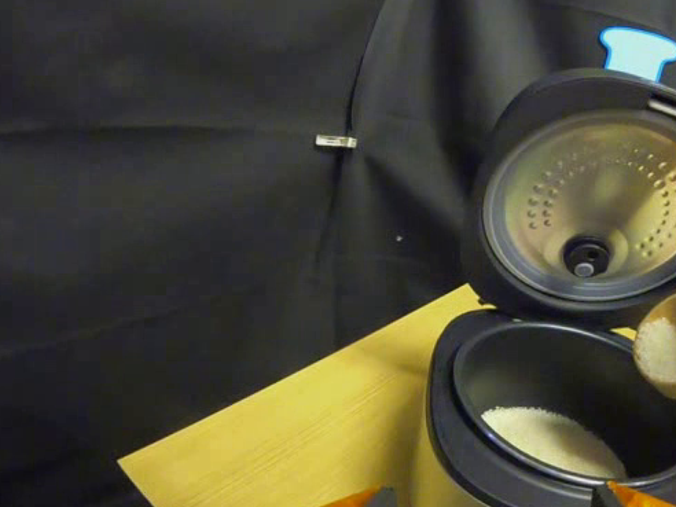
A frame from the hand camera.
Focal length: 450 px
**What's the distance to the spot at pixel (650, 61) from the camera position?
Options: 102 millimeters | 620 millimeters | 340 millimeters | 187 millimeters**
620 millimeters

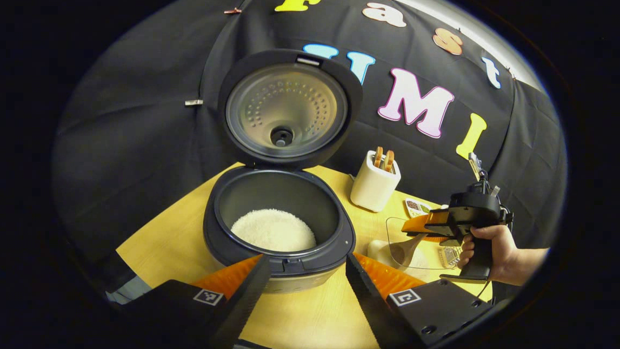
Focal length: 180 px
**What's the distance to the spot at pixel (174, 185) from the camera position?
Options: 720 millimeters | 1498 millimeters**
720 millimeters

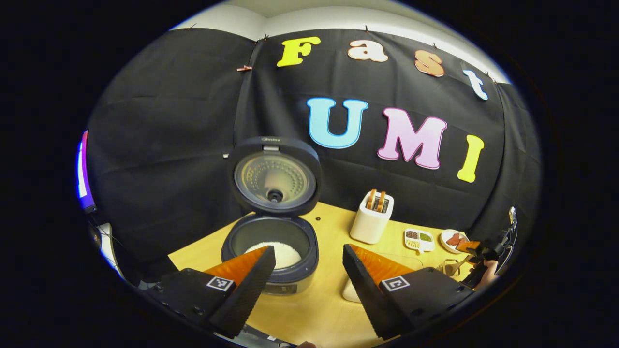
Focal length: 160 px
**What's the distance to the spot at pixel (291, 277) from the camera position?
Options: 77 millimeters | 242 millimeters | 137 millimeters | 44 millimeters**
242 millimeters

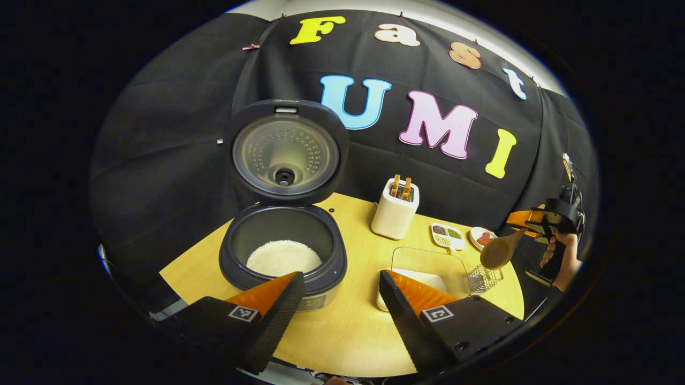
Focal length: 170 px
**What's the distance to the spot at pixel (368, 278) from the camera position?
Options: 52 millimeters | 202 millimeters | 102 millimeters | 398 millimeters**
398 millimeters

